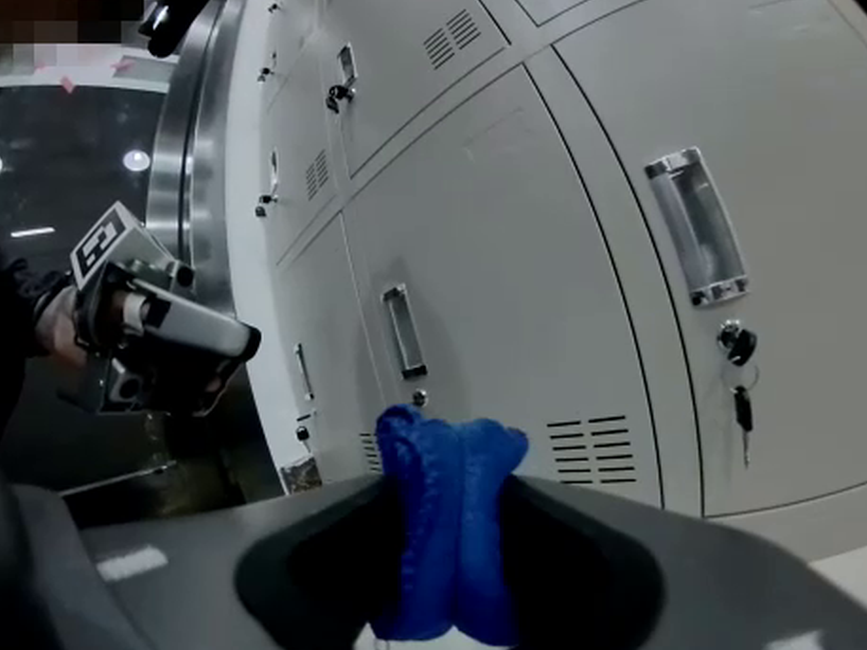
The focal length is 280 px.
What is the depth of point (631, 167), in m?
0.164
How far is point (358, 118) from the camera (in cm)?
33.5
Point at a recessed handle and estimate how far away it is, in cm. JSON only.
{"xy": [394, 298], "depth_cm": 32.4}
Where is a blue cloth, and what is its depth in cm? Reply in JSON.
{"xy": [449, 472], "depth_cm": 8.3}
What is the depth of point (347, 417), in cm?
42.5
